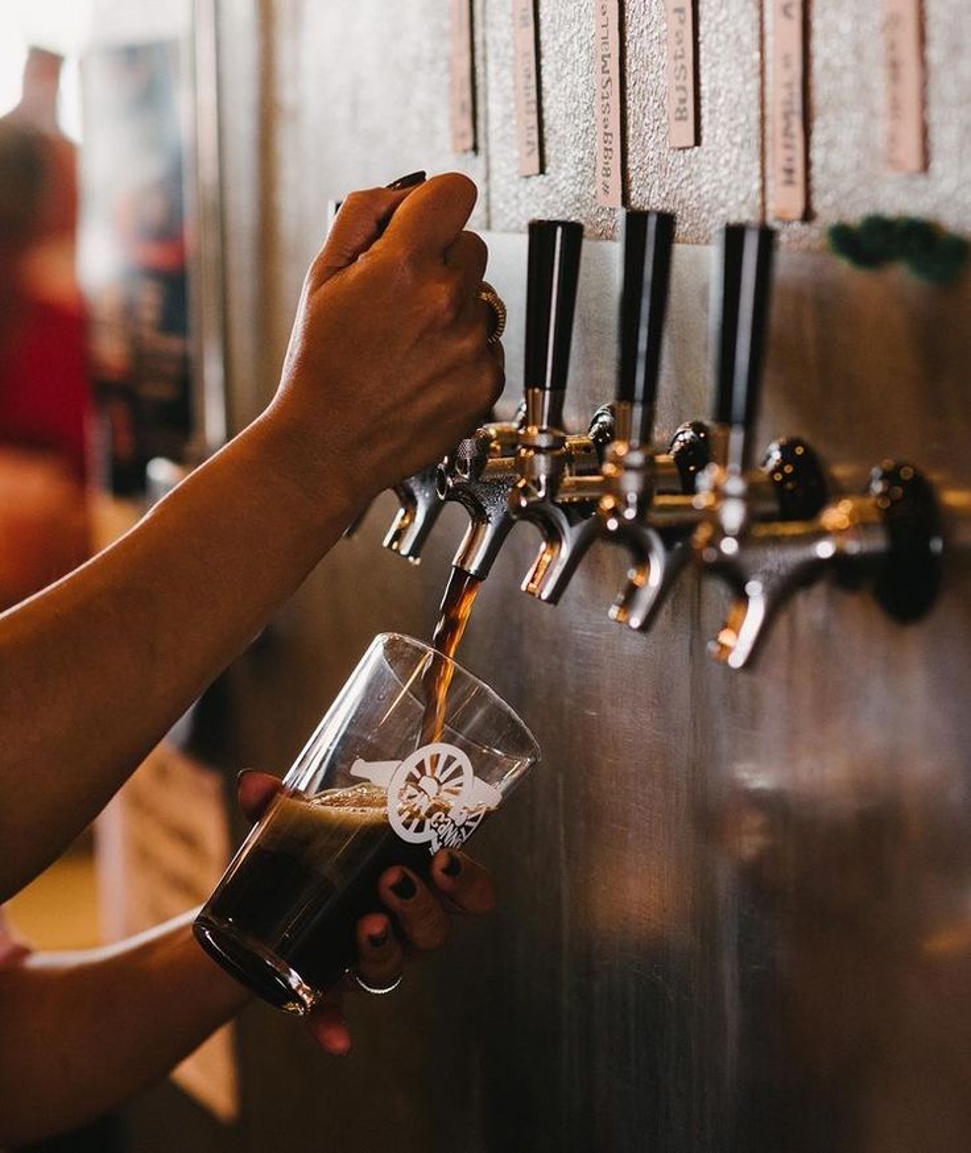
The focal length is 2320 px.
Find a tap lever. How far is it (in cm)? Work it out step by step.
Position in the image: (740, 333)
Edges: (732, 470), (746, 224)
Size in pixels = √((746 − 732)² + (470 − 224)²) = 246 px
Real size ≈ 10.3 cm
Depth = focal length × real size / size in pixels = 2320 × 10.3 / 246 = 97.1 cm
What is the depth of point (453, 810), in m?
1.129
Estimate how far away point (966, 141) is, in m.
0.979
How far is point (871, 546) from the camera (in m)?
1.020
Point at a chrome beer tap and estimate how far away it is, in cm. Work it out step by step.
Position in the image: (808, 523)
Edges: (736, 238), (895, 618)
Size in pixels = √((895 − 736)² + (618 − 238)²) = 412 px
Real size ≈ 18.0 cm
Depth = focal length × real size / size in pixels = 2320 × 18.0 / 412 = 101.4 cm
